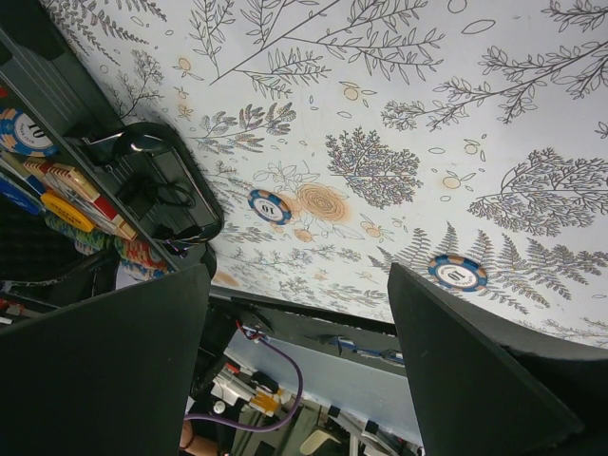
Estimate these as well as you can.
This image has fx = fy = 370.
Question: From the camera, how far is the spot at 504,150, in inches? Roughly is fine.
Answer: 7 inches

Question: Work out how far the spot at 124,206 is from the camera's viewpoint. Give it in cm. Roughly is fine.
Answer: 32 centimeters

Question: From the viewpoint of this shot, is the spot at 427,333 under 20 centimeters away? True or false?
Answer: true

